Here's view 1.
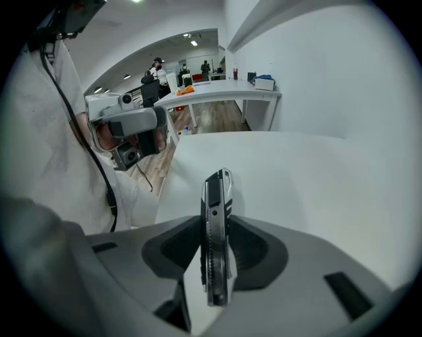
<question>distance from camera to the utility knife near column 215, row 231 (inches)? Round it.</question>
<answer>about 4 inches</answer>
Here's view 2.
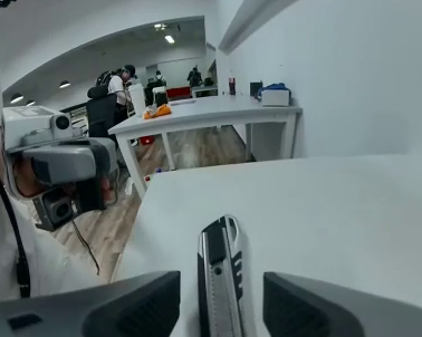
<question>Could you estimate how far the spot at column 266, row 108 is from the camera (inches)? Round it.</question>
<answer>about 33 inches</answer>
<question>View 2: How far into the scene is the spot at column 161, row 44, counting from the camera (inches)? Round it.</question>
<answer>about 190 inches</answer>
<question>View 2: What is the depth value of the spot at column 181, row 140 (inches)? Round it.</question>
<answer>about 115 inches</answer>
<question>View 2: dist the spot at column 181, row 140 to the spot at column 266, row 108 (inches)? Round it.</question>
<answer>about 89 inches</answer>
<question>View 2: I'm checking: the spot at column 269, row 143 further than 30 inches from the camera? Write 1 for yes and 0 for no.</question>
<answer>1</answer>
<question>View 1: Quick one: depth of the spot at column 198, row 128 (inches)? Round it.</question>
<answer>about 70 inches</answer>
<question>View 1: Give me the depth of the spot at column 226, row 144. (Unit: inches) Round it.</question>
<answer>about 8 inches</answer>
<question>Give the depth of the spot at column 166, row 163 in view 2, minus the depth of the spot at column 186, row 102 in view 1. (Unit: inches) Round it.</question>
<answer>61 inches</answer>
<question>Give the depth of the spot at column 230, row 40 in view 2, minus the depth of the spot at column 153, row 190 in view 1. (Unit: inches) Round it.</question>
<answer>44 inches</answer>
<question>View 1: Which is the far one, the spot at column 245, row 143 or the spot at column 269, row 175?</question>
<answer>the spot at column 245, row 143</answer>
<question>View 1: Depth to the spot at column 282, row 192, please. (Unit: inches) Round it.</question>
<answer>about 5 inches</answer>
